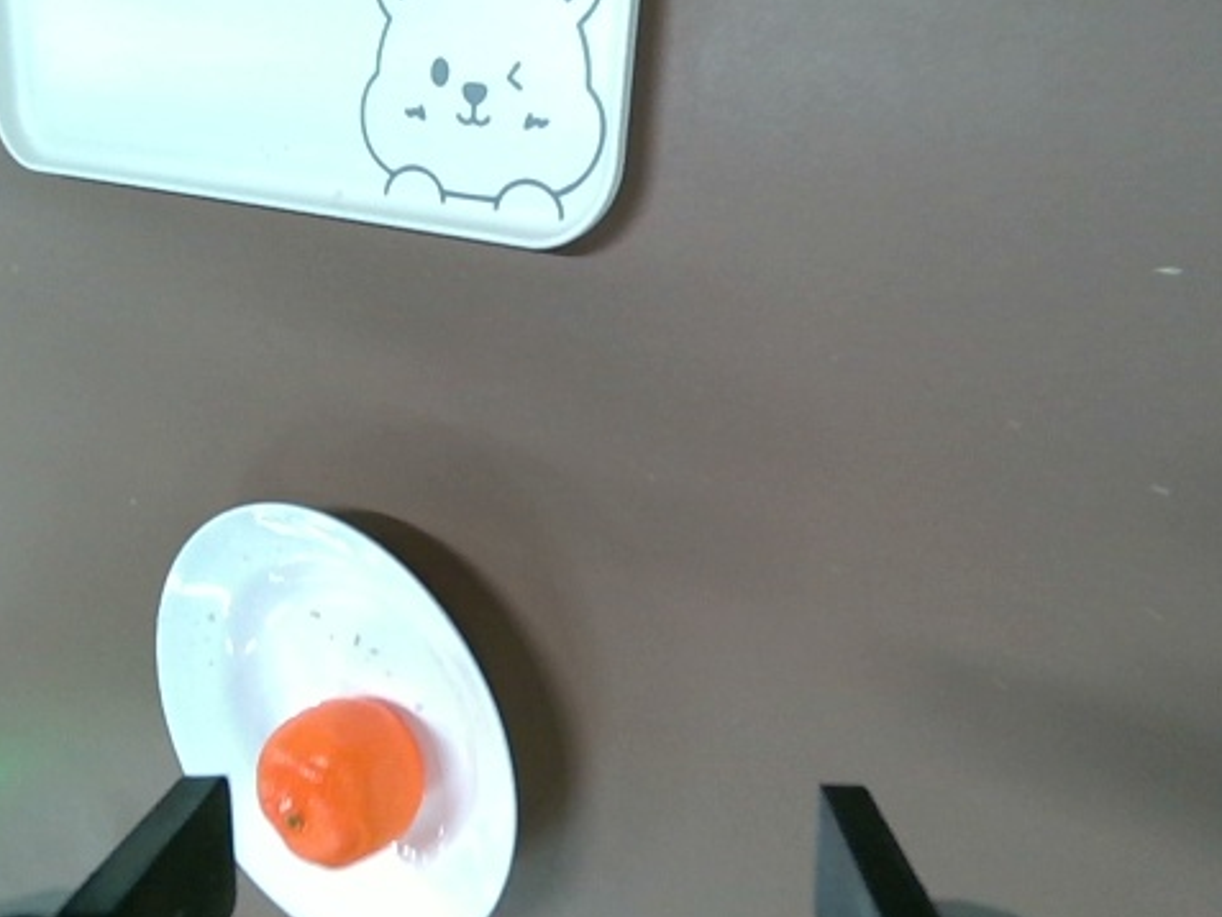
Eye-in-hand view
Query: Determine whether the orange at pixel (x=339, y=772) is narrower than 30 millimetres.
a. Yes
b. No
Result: b
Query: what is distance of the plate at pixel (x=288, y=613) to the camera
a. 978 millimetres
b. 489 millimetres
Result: b
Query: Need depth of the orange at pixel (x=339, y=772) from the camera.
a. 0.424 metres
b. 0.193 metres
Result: a
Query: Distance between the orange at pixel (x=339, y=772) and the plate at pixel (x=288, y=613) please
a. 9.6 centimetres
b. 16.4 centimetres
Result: a
